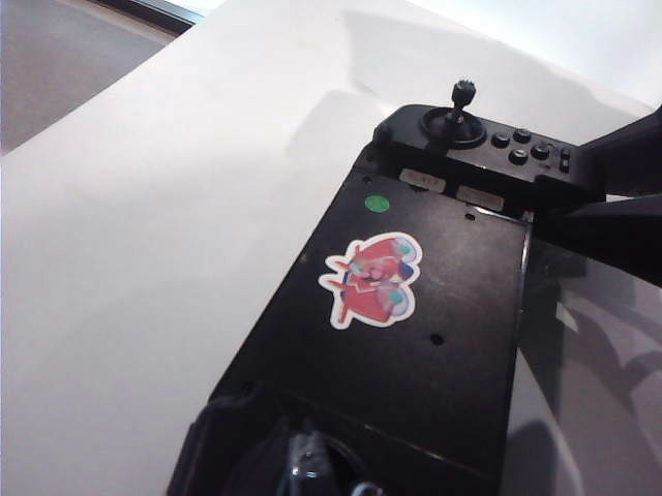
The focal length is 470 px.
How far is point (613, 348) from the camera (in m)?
0.212
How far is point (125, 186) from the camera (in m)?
0.201
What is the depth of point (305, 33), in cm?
32.8
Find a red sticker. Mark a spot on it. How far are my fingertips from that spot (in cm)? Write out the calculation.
Where the fingertips would meet: pixel (293, 437), depth ≈ 9.5 cm
Red sticker: pixel (375, 273), depth ≈ 16.7 cm
Ahead = object depth - fingertip depth = 16.7 - 9.5 = 7.2 cm
Right of the fingertips ≈ 2.2 cm
Down from the fingertips ≈ -2.9 cm
Distance = sqrt(ahead^2 + right^2 + down^2) = sqrt(7.2^2 + 2.2^2 + (-2.9)^2) = 8.1 cm
